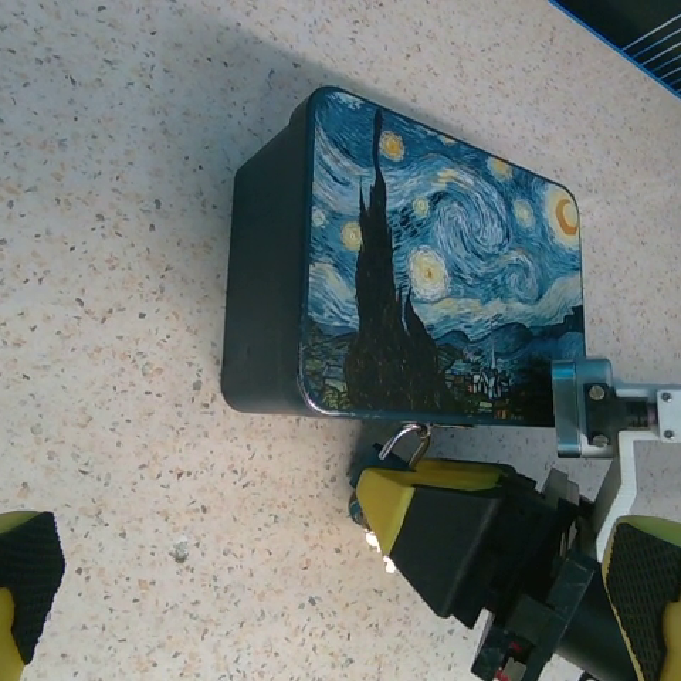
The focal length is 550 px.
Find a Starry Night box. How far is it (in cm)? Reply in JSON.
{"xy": [403, 287], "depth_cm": 22.2}
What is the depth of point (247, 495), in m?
0.254
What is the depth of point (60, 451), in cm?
21.5
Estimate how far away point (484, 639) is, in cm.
21.8
